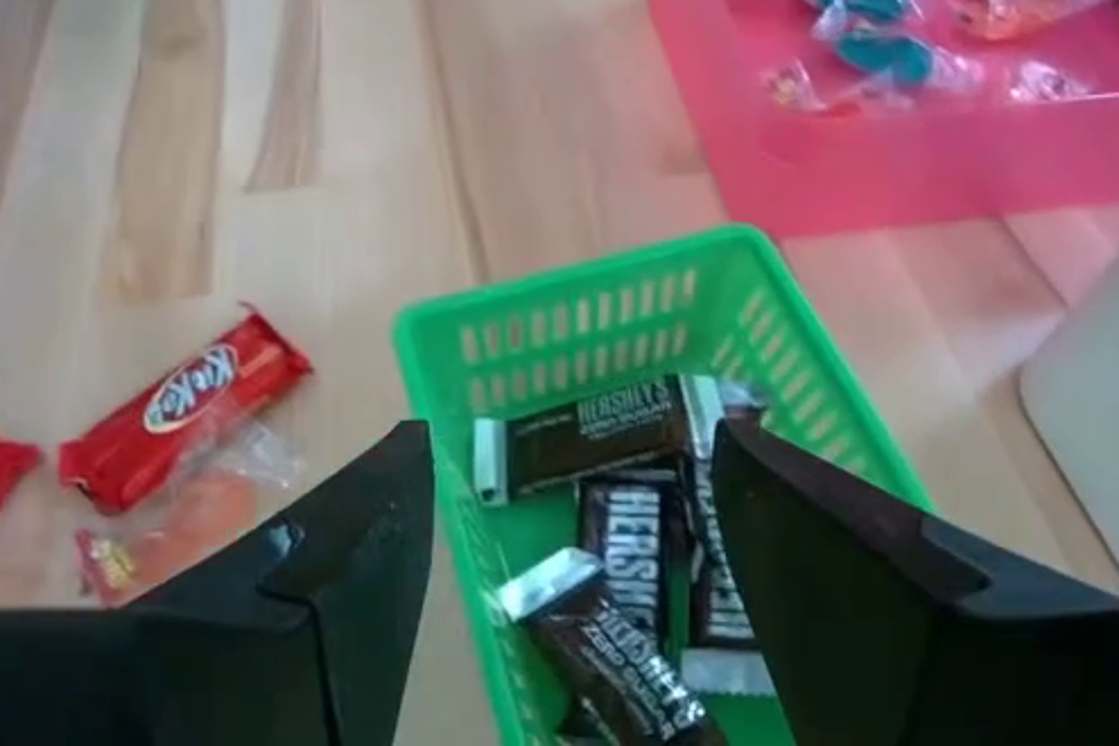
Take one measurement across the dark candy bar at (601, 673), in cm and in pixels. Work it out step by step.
Actual size ≈ 2.4 cm
Edges: (575, 693), (650, 639)
Apparent size = sqrt((650 - 575)^2 + (693 - 639)^2) = 92 px
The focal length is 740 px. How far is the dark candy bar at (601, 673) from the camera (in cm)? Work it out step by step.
Depth = focal length * actual size / apparent size = 740 * 2.4 / 92 = 19.3 cm
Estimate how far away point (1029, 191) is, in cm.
28.3
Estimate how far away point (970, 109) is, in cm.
24.0
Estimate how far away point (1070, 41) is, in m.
0.355
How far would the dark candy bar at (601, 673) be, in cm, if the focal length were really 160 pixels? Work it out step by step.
Depth = focal length * actual size / apparent size = 160 * 2.4 / 92 = 4.2 cm
